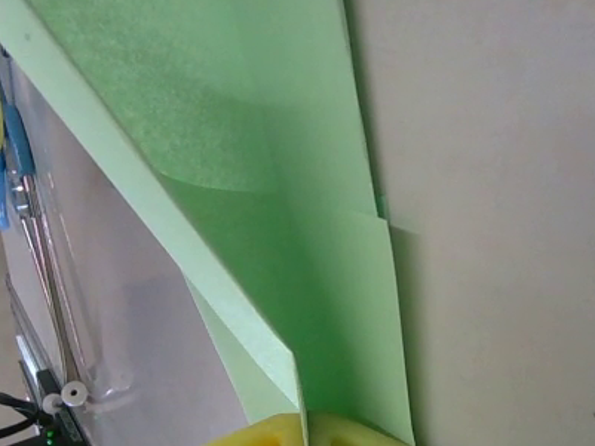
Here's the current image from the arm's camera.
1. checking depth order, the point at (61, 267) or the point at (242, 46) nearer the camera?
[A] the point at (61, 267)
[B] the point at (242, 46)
[B]
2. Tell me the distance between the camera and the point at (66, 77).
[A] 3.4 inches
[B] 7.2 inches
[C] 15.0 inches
[A]
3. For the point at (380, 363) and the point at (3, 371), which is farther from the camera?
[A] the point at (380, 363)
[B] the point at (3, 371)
[B]
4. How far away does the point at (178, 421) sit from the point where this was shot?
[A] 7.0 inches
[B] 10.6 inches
[A]
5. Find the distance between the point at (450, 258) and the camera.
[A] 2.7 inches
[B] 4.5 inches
[A]
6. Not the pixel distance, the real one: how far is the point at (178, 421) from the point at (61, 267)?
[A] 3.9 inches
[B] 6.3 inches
[B]
